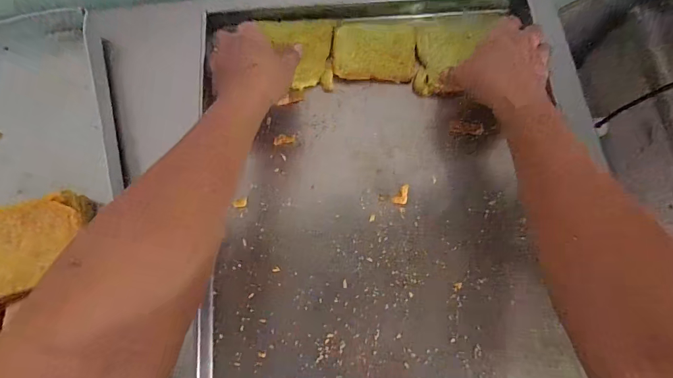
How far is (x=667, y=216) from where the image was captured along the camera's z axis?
58.7cm

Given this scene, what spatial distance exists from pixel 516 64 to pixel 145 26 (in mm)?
463

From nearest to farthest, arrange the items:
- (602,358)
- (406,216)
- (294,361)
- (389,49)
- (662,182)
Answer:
(602,358) → (294,361) → (406,216) → (389,49) → (662,182)

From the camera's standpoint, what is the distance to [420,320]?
1.265 feet

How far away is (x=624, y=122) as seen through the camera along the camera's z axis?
653mm

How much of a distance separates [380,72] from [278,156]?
163 mm

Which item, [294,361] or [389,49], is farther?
[389,49]

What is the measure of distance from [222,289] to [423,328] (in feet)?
0.707

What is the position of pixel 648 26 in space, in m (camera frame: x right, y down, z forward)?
(0.517, -0.269, 0.607)

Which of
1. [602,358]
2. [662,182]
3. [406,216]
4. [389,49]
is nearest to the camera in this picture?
[602,358]

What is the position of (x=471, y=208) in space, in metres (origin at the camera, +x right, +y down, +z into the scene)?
(0.151, 0.022, 0.411)

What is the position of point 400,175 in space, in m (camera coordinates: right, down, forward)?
(0.074, -0.016, 0.423)

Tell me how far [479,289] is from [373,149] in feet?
0.631

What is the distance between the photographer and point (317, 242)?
406mm

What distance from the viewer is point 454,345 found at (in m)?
0.377

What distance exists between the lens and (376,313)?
0.388 m

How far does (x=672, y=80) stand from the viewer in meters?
0.567

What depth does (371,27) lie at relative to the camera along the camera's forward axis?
45.8 centimetres

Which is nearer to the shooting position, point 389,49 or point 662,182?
point 389,49

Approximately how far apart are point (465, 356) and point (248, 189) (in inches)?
11.40

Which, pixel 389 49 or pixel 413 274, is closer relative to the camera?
pixel 413 274

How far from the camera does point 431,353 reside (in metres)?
0.376

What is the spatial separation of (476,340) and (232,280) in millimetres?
261
